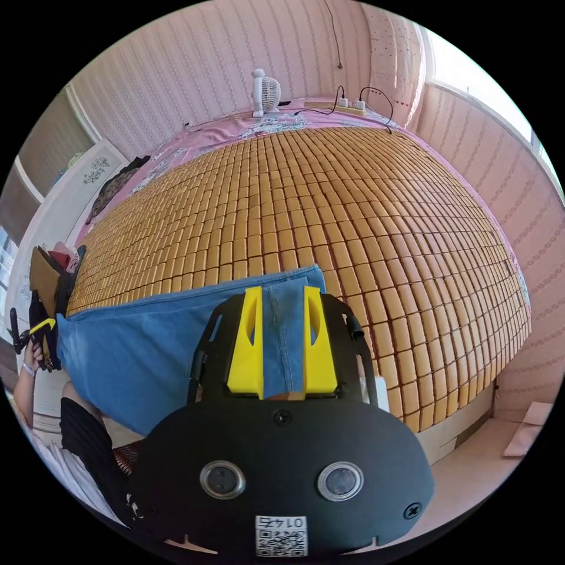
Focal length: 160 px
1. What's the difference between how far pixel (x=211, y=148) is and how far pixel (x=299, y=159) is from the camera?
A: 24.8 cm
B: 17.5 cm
B
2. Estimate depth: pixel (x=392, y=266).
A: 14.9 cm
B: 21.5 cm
B
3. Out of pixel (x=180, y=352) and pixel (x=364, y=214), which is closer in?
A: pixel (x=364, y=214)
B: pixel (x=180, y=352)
B
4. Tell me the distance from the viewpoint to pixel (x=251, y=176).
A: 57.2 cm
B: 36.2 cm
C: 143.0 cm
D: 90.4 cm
B
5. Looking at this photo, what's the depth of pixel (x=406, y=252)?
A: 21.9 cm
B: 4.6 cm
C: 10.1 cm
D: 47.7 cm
A
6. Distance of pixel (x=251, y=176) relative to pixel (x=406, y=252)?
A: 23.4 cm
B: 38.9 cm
B
